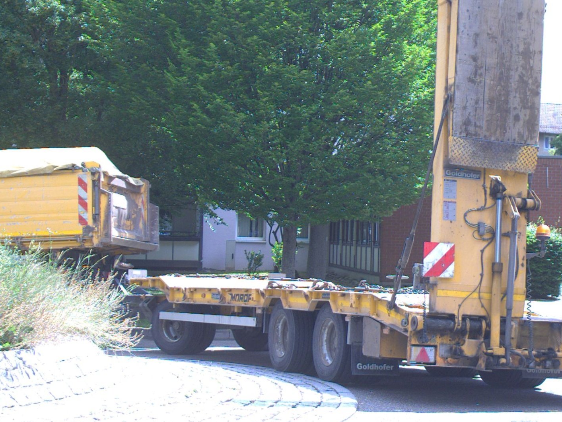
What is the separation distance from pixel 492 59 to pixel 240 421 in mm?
3636

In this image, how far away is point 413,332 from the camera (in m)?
11.3

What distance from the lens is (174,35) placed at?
25687 mm

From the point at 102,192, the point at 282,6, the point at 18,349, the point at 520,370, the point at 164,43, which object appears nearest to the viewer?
the point at 18,349

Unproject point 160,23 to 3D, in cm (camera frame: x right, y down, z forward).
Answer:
(-219, -337, 2474)

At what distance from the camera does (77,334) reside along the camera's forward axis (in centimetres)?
1153

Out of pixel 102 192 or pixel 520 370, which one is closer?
pixel 520 370

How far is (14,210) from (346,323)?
29.2 feet

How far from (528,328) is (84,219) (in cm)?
1026

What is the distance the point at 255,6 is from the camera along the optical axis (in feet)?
75.6

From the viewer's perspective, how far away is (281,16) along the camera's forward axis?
75.4 feet

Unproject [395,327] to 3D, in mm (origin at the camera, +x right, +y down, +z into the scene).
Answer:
(990, 998, 11731)

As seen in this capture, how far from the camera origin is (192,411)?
10.1 metres

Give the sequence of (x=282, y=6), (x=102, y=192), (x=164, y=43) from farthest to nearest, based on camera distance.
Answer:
1. (x=164, y=43)
2. (x=282, y=6)
3. (x=102, y=192)

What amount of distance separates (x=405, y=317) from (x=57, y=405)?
3.15 m

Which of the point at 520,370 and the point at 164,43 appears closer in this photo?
the point at 520,370

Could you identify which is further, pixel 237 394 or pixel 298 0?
pixel 298 0

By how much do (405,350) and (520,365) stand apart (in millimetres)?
1072

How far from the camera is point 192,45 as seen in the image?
78.2 ft

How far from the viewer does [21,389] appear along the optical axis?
9593 millimetres

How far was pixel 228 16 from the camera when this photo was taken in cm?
2345

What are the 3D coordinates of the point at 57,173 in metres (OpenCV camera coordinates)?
(-3.33, -0.55, 20.36)

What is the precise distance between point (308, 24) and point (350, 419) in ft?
44.6
